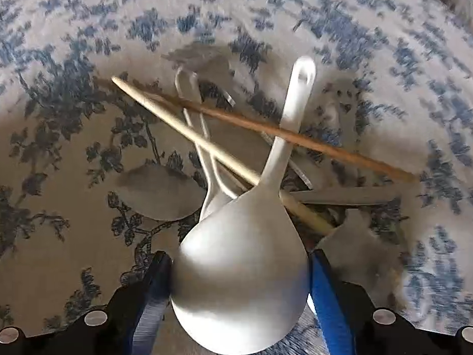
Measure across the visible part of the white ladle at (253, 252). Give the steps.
True size ≈ 5.0 cm
Opposite edges: (212, 214), (306, 301)
Size in the image = sqrt((306 - 212)^2 + (301 - 214)^2) = 128 px
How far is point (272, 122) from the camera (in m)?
0.186
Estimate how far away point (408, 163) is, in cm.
18.2
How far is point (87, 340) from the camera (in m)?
0.066
